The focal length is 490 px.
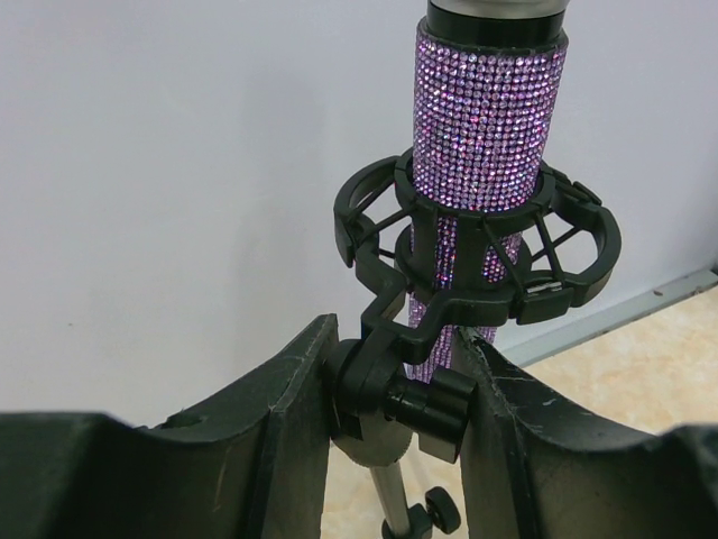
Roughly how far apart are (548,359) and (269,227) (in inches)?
12.29

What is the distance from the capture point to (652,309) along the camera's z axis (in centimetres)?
51.7

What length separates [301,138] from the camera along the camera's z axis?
0.988 feet

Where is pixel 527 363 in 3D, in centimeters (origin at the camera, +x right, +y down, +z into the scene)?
(17.1, 9.5, 47.9)

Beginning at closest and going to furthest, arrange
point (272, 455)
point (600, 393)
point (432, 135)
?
point (272, 455) → point (432, 135) → point (600, 393)

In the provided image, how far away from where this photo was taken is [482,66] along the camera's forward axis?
115mm

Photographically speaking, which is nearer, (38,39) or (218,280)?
(38,39)

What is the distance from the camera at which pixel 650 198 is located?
0.446 m

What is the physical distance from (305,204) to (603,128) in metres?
0.247

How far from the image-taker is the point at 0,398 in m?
0.338

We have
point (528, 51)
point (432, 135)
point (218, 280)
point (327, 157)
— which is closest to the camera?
point (528, 51)

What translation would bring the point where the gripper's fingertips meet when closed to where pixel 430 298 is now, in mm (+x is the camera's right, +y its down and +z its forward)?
(12, -10, 4)

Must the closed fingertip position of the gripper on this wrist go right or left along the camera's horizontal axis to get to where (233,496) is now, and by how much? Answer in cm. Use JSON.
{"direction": "left", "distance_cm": 2.5}

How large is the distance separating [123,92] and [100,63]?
0.016 meters

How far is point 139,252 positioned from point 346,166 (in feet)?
0.461

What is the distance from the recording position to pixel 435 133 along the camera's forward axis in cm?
13.2

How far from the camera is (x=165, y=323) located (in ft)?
1.146

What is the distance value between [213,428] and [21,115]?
24.8cm

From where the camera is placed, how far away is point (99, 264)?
306 mm

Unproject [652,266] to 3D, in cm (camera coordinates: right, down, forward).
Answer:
(32.8, -0.3, 51.8)

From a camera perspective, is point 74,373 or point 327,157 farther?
point 74,373

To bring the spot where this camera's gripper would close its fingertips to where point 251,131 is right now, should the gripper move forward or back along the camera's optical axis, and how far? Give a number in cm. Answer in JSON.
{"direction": "forward", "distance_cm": 14.0}

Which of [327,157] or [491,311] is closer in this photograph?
[491,311]

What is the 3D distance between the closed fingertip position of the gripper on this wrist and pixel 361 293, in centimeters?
24.6

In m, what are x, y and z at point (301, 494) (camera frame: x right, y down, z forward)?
(-0.011, 0.042, 0.092)

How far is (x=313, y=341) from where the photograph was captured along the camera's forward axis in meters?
0.121

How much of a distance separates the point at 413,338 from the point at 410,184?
52mm
